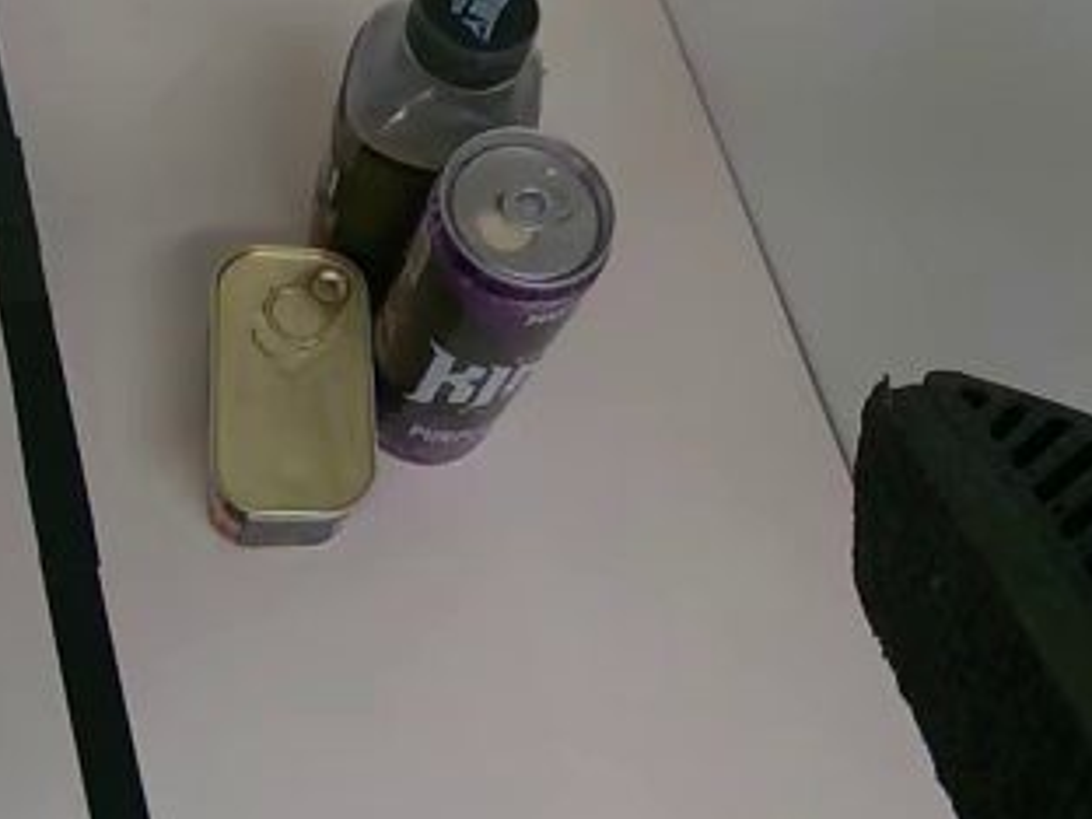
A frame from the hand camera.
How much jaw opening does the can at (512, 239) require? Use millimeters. 51 millimeters
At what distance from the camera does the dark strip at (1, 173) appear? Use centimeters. 53.7 centimeters
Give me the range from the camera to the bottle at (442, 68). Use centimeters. 42.3 centimeters
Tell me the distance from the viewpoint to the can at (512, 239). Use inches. 16.0 inches
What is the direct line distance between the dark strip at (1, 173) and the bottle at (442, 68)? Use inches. 8.3 inches
